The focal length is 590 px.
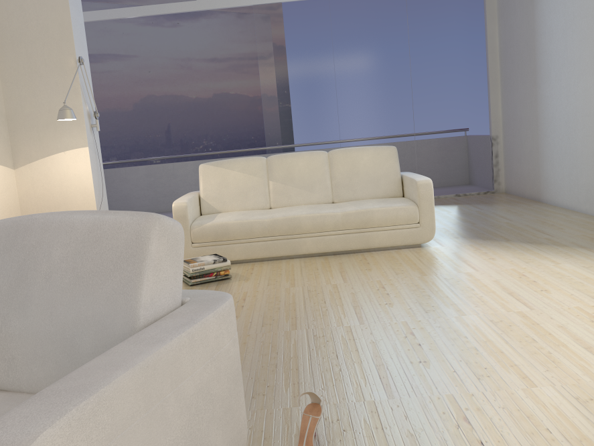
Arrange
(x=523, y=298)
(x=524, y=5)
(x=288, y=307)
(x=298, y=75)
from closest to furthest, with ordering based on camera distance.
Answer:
(x=523, y=298) → (x=288, y=307) → (x=524, y=5) → (x=298, y=75)

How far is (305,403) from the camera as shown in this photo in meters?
2.28

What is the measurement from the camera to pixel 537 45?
661 cm

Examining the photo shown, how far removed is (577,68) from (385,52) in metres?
2.66

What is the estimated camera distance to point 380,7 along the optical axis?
773cm

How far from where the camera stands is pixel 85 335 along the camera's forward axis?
1.54 metres

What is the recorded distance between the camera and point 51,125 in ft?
17.5

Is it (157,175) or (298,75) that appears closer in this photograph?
(298,75)

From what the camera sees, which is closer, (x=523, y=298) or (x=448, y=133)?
(x=523, y=298)

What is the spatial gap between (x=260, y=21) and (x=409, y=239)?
4.17m

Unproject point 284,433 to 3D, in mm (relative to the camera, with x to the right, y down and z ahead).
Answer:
(-42, 728, 2066)

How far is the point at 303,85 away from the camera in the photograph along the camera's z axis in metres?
7.85

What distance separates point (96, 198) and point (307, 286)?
249 centimetres

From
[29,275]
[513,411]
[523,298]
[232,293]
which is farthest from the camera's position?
[232,293]

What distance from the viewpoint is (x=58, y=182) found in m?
5.40

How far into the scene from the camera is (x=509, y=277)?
3810 mm

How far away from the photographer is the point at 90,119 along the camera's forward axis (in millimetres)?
5473

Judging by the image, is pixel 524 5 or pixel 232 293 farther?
pixel 524 5

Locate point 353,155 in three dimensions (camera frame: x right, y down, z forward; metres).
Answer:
(0.52, -0.63, 5.49)

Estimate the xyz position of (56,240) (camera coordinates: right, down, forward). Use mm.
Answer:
(-671, 49, 1638)

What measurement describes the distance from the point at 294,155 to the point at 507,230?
6.68 ft

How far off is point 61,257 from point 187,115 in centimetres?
1197

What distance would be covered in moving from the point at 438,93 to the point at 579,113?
234 centimetres
